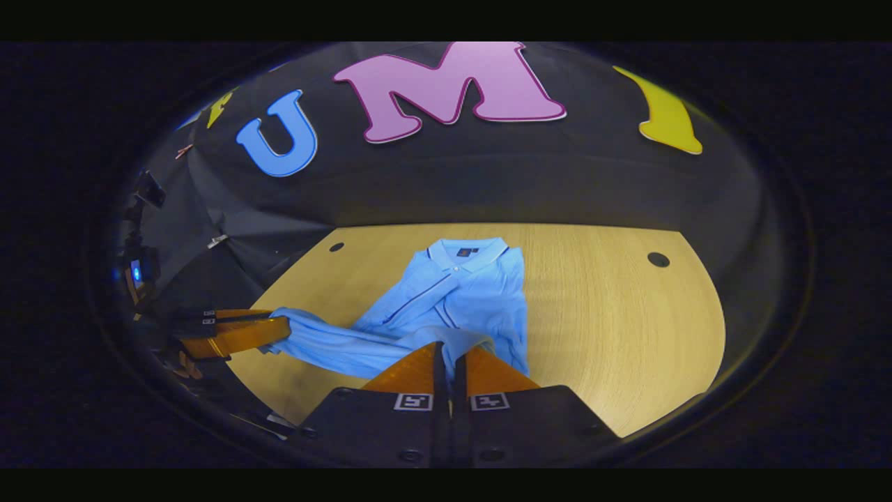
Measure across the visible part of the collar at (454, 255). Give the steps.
Actual size ≈ 15.4 cm
Opposite edges: (430, 256), (500, 254)
Size in pixels = sqrt((500 - 430)^2 + (256 - 254)^2) = 70 px
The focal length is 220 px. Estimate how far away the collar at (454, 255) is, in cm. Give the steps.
Depth = focal length * actual size / size in pixels = 220 * 15.4 / 70 = 48.4 cm
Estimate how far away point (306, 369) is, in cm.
31.3
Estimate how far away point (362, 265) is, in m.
0.553
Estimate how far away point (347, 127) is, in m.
0.377
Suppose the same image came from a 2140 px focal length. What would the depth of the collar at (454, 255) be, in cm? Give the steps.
Depth = focal length * actual size / size in pixels = 2140 * 15.4 / 70 = 470.8 cm
